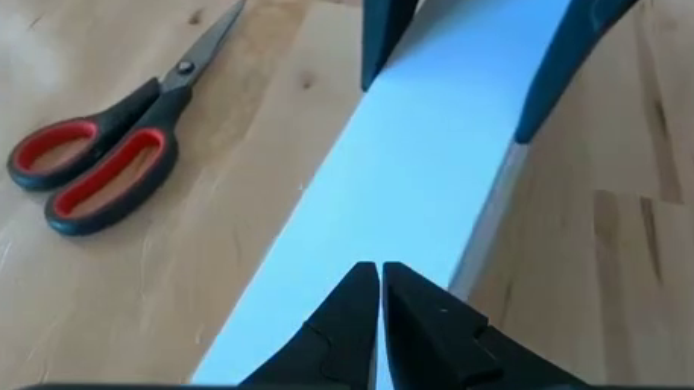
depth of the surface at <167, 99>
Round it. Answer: The surface at <167, 99> sits about 0.26 m away.
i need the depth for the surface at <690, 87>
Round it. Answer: Close to 0.29 m.
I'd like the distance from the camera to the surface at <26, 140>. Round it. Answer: Around 0.24 m.
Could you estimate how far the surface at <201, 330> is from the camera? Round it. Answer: It's roughly 0.19 m from the lens.
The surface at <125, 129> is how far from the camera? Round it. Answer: Depth: 0.25 m.
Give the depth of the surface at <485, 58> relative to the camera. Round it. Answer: That's 0.16 m.
